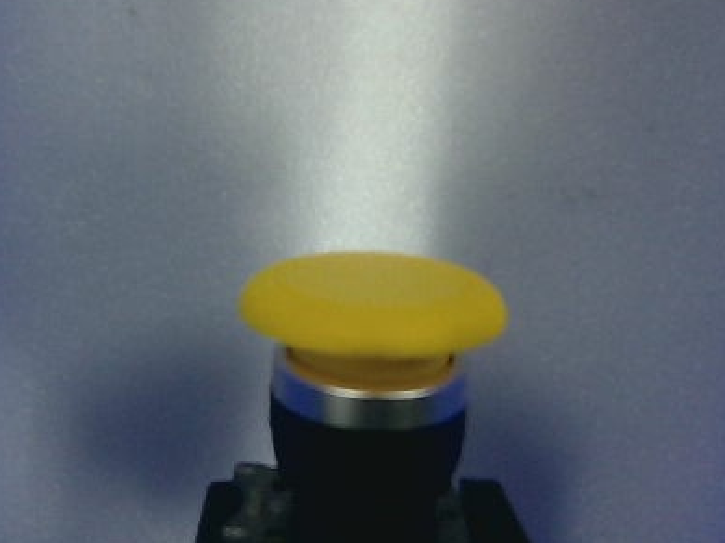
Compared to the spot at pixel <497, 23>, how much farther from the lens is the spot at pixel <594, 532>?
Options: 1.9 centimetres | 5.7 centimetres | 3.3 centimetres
3.3 centimetres
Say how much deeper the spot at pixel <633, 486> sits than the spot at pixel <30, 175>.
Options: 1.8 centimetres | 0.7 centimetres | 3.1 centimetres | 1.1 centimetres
3.1 centimetres
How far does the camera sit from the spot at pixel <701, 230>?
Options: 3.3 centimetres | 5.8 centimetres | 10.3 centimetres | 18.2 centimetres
18.2 centimetres
